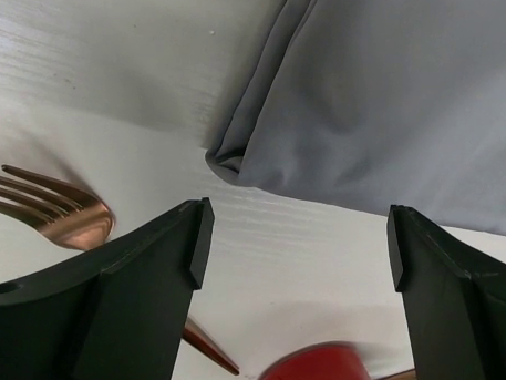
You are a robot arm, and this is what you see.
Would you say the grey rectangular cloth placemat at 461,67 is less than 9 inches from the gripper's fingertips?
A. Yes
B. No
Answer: A.
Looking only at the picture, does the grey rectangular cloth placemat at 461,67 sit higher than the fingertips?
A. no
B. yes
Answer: B.
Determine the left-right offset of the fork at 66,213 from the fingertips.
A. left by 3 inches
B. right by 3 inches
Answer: A.
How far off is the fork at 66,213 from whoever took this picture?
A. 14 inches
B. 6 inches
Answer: B.
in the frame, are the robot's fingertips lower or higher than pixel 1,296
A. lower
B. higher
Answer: B.
